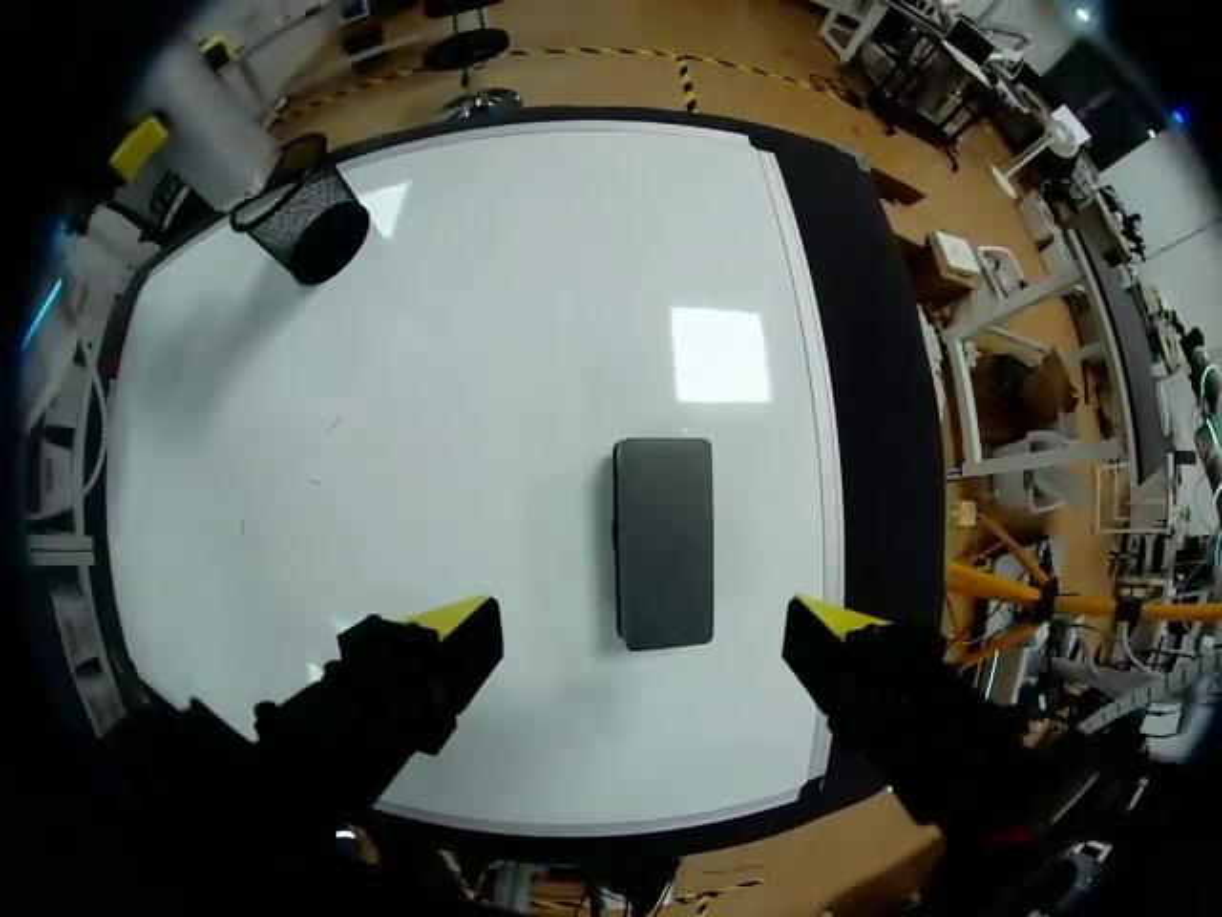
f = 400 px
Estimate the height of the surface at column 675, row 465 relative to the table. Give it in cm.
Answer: about 4.5 cm
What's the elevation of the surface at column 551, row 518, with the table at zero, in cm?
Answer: about 0.0 cm
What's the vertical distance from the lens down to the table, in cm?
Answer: about 23.4 cm
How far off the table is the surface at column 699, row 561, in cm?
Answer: about 4.4 cm
